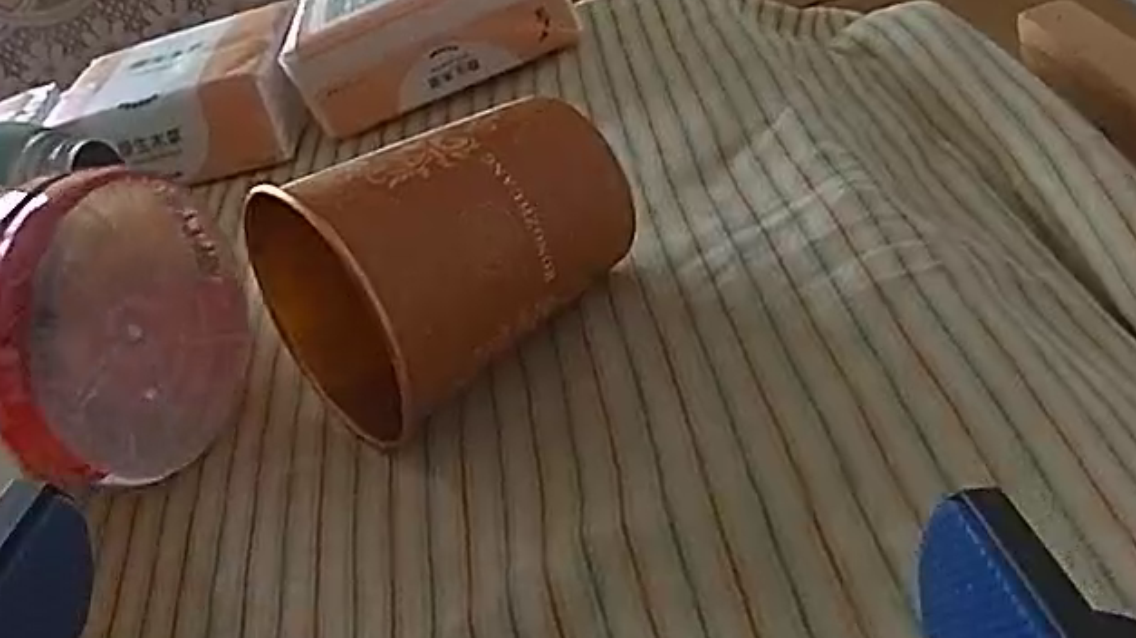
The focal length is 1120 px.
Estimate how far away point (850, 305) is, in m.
0.266
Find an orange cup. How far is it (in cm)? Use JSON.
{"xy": [408, 265], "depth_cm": 25.3}
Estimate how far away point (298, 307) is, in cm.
30.6
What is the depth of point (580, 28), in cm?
44.9
